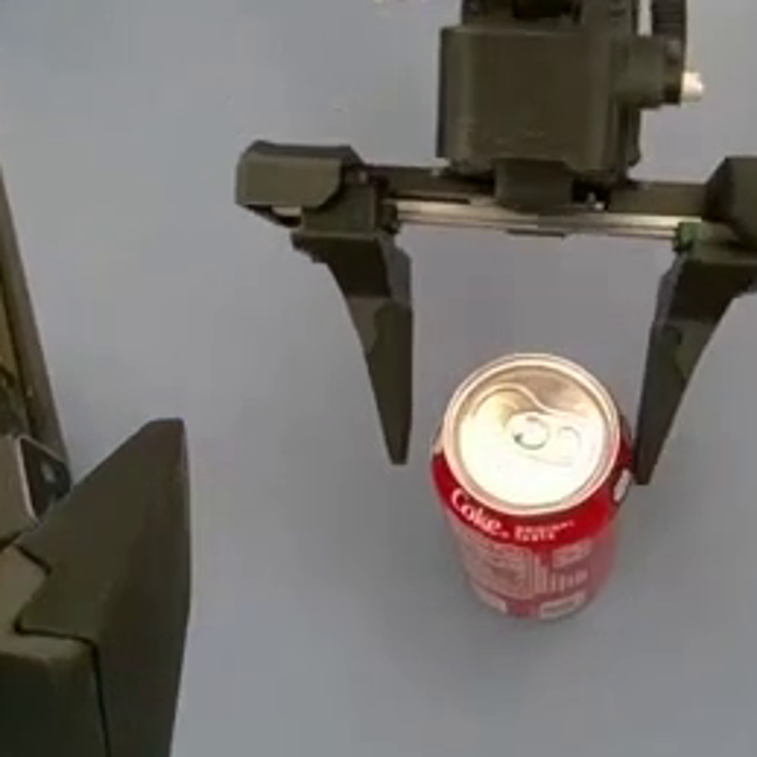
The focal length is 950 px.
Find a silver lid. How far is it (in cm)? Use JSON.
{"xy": [530, 425], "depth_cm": 28.8}
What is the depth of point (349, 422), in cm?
42.8
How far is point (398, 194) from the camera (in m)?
0.288
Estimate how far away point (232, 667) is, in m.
0.374
